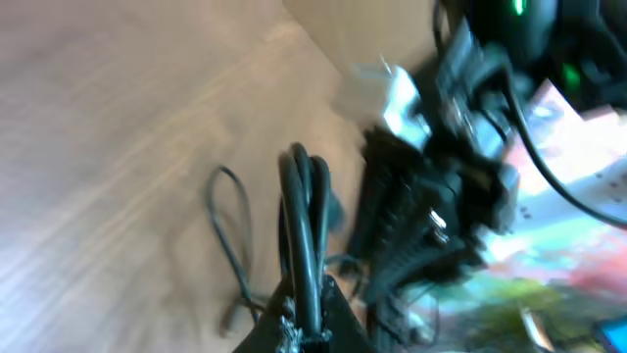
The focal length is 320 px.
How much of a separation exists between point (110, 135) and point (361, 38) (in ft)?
2.38

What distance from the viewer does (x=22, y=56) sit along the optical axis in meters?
0.27

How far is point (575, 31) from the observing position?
0.643 feet

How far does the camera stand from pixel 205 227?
1.059 ft

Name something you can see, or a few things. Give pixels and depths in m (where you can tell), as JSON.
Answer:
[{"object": "cables", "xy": [301, 202]}, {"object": "desk", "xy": [117, 127], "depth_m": 0.301}]

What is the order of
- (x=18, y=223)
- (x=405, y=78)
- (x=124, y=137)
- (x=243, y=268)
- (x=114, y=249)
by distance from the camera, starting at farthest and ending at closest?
(x=243, y=268) > (x=124, y=137) > (x=114, y=249) > (x=18, y=223) > (x=405, y=78)

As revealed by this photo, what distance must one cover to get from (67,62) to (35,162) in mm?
113

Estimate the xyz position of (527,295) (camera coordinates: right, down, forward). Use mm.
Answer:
(908, 504, 1341)

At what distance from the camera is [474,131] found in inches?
7.53

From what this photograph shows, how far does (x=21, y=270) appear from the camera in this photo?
20.3cm

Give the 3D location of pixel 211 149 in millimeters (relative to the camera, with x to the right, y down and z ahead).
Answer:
(-124, -33, 381)

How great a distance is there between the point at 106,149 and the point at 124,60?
0.12m

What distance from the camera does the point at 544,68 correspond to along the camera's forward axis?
21.6 cm

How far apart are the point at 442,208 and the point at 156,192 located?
0.25m

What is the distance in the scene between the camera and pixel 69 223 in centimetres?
23.5

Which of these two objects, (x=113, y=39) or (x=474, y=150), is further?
(x=113, y=39)

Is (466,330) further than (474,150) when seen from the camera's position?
Yes

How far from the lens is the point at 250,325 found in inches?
12.19
